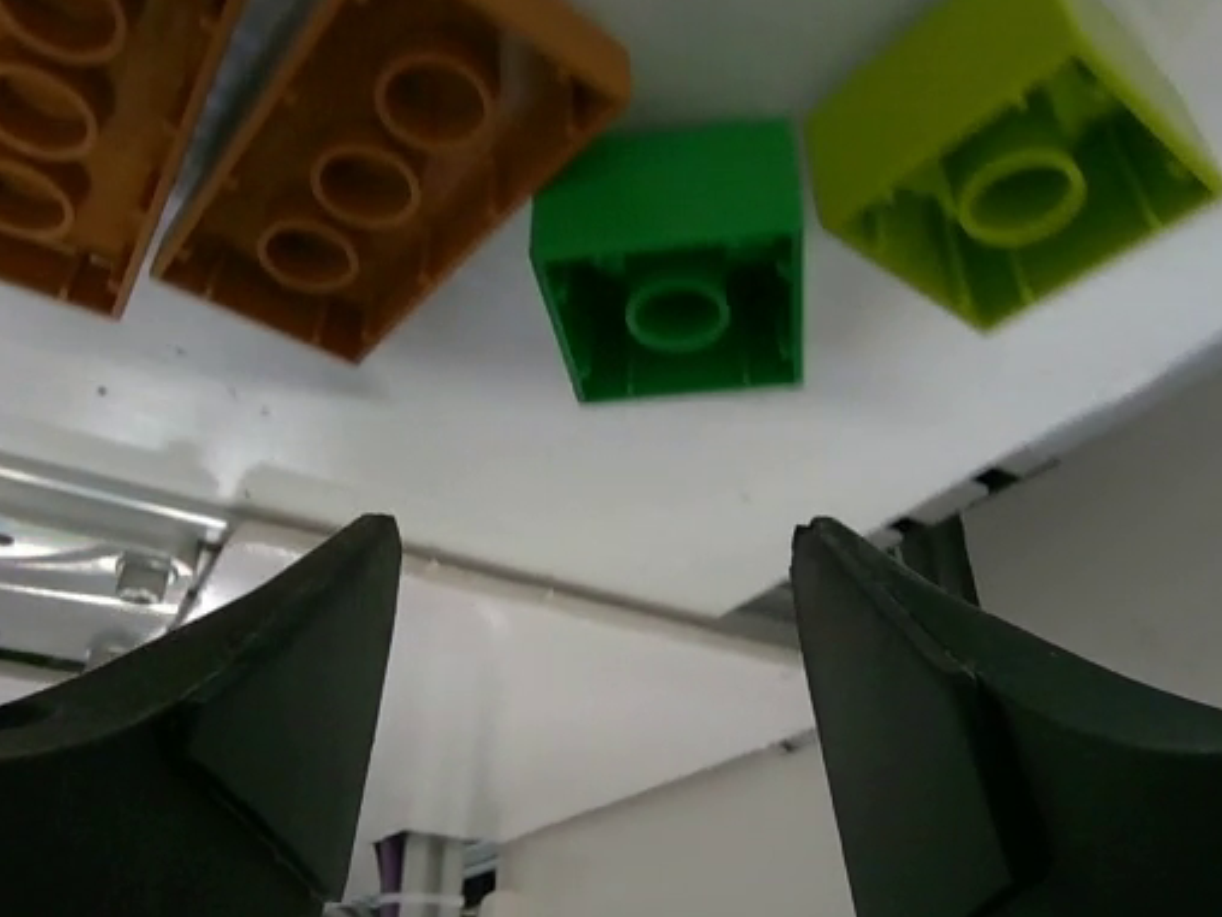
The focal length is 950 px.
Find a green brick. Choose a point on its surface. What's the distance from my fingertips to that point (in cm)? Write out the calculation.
Where the fingertips would meet: at (591, 532), depth ≈ 14.9 cm
Green brick: at (1011, 148), depth ≈ 9.7 cm
Forward = object depth - fingertip depth = 9.7 - 14.9 = -5.2 cm
Right of the fingertips ≈ 4.4 cm
Down from the fingertips ≈ -4.7 cm
Distance = √(forward² + right² + down²) = √((-5.2)² + 4.4² + (-4.7)²) = 8.3 cm
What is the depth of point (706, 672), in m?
0.27
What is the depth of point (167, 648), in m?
0.09
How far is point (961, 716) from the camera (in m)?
0.08
